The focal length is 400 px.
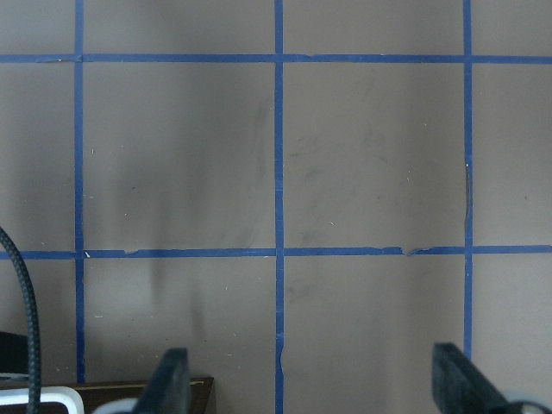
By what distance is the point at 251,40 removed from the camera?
48.9 cm

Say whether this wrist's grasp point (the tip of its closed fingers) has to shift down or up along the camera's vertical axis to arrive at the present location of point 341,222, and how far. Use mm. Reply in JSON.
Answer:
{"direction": "up", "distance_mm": 40}

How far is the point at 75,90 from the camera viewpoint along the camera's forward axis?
48.3 cm

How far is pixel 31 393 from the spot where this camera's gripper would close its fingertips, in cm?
23.2

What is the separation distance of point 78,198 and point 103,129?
0.089 metres

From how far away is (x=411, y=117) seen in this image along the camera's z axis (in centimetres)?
49.9

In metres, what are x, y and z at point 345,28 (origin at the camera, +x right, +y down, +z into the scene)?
(0.084, -0.221, 0.493)

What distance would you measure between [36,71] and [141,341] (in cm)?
35.3

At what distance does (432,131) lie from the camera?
500 mm

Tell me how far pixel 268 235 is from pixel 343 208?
9.9cm

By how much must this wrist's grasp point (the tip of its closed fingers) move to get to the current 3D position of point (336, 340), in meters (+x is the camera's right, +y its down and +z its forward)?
(0.063, 0.108, 0.341)

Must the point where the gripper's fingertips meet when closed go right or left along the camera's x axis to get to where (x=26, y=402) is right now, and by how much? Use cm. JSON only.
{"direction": "left", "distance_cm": 24.6}

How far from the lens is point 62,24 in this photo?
480 mm

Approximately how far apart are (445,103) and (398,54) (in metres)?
0.084

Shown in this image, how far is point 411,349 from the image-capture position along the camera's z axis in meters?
0.505

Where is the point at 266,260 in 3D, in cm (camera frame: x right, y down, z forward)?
(-1.4, 6.5, 49.7)

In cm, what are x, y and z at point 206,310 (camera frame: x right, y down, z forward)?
(-8.7, 12.7, 49.5)

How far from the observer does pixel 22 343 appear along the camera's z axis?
0.949ft

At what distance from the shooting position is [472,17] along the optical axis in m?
0.498

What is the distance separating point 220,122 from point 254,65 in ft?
0.270

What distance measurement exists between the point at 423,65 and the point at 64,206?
47.5cm

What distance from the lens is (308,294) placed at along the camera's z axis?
49.9cm
